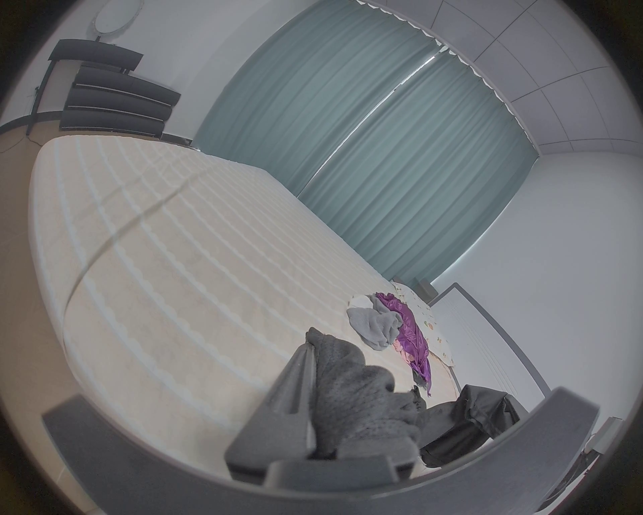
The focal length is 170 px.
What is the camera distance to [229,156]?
166.5 cm

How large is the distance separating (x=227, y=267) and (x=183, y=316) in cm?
15.6

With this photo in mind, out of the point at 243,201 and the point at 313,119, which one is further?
the point at 313,119

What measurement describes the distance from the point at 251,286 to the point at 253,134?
1899 millimetres

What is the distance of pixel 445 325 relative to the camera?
115.5 centimetres

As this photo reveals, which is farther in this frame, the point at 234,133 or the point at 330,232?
the point at 234,133

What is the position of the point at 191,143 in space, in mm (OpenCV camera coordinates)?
(-1696, -1487, 1676)

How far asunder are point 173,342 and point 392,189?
176.7 cm

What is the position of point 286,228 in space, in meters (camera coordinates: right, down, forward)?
(-0.153, -0.128, 0.750)

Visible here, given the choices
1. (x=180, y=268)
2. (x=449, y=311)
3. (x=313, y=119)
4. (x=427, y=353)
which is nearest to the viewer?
(x=180, y=268)

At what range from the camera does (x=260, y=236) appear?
1.800 ft

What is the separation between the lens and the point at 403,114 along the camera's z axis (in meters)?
1.249

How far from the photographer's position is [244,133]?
1.559 meters

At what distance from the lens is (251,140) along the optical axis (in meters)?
1.574

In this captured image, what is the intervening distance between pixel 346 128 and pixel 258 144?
36.11 inches

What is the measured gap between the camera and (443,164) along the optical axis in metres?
1.332

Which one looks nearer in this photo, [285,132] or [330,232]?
[330,232]

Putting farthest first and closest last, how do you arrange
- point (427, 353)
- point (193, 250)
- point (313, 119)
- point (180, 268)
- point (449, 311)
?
1. point (313, 119)
2. point (449, 311)
3. point (427, 353)
4. point (193, 250)
5. point (180, 268)

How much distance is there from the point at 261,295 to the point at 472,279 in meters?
1.728

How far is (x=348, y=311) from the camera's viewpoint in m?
0.574

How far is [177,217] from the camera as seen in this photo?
335mm

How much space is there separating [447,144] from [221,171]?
6.277 feet

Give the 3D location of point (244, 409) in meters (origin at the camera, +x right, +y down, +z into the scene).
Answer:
(-0.107, 0.213, 0.182)
